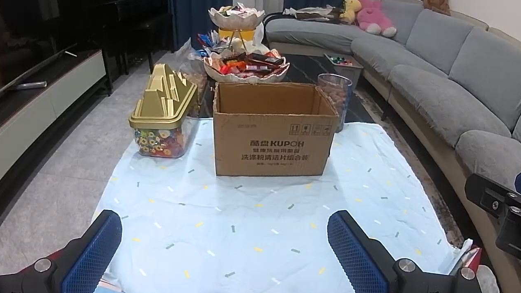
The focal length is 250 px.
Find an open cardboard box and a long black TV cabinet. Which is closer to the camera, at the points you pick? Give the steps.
Open cardboard box: pixel (270, 132), depth ≈ 46.0 cm
Long black TV cabinet: pixel (22, 120), depth ≈ 96.8 cm
Comparison: 46.0 < 96.8
Closer to the camera: open cardboard box
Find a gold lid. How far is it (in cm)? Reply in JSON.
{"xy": [163, 115], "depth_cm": 53.3}
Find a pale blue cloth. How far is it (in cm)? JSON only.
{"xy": [260, 231], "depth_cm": 41.8}
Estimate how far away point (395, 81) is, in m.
1.228
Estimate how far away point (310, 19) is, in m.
2.069
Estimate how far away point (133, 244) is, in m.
0.393
